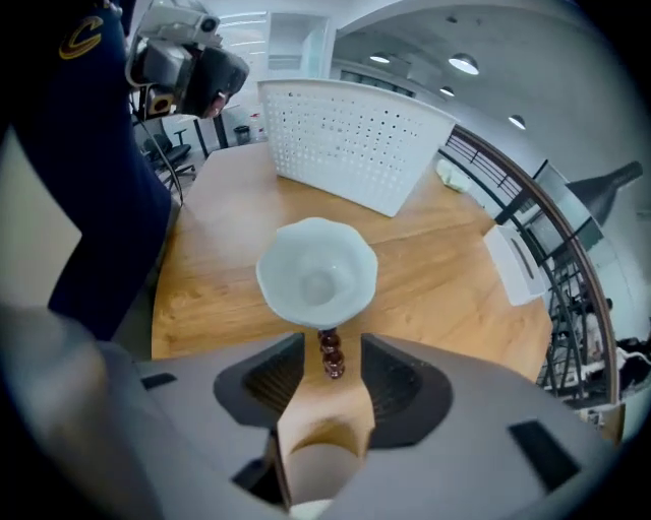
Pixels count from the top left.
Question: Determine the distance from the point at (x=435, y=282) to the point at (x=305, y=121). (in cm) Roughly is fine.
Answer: 37 cm.

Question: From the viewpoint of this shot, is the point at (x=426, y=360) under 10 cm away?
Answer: Yes.

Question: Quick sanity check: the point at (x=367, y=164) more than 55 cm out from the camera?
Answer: No.

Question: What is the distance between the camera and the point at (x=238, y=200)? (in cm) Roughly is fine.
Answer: 29 cm.

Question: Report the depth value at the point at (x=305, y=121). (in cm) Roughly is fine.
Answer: 21 cm.

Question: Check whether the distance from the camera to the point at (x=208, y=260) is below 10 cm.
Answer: No.

